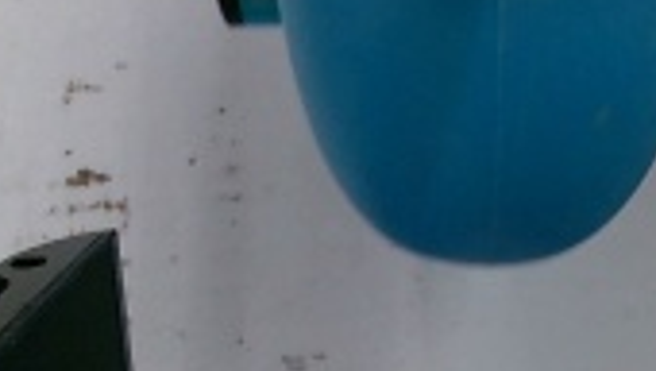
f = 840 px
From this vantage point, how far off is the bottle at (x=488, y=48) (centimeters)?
The bottle at (x=488, y=48) sits about 8.7 cm away.
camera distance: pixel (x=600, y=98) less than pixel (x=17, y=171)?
yep
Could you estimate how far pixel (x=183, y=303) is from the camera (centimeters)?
Roughly 30.8 cm from the viewpoint.
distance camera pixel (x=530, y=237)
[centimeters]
Its depth is about 10.0 cm.
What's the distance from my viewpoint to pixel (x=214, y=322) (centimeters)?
Roughly 30.6 cm.
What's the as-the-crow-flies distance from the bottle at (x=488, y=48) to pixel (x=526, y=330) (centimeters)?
Close to 22.5 cm.
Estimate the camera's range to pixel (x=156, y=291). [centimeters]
30.9 cm or so.
